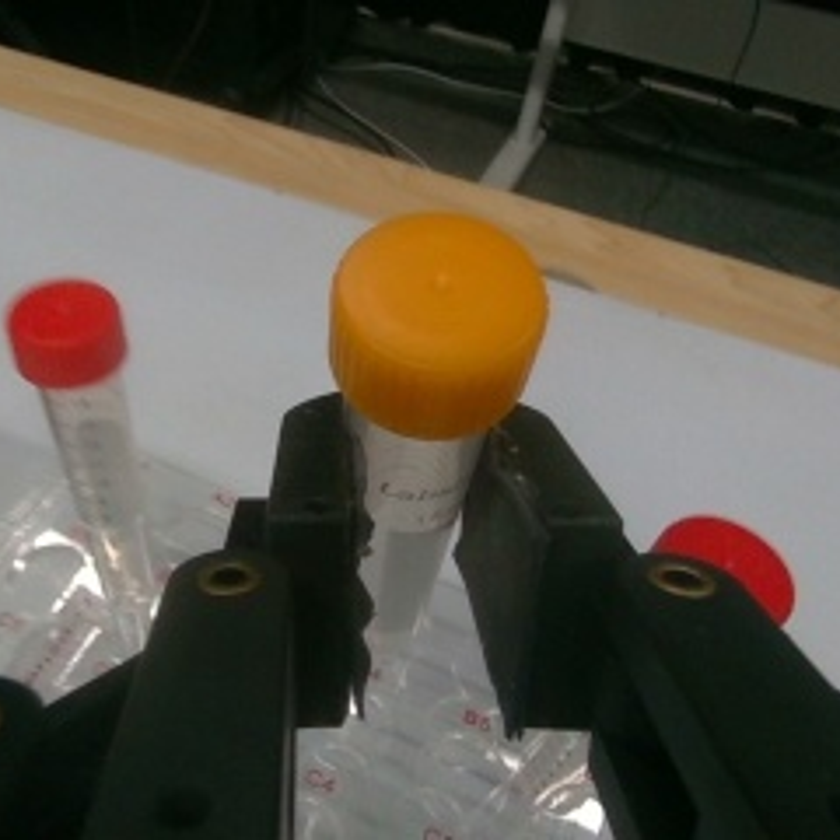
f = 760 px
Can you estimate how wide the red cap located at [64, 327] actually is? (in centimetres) roughly 2 cm
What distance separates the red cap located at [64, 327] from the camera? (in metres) roughly 0.14 m
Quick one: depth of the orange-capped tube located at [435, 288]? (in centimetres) roughly 6 cm
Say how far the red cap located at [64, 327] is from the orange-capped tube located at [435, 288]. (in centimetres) roughly 10 cm
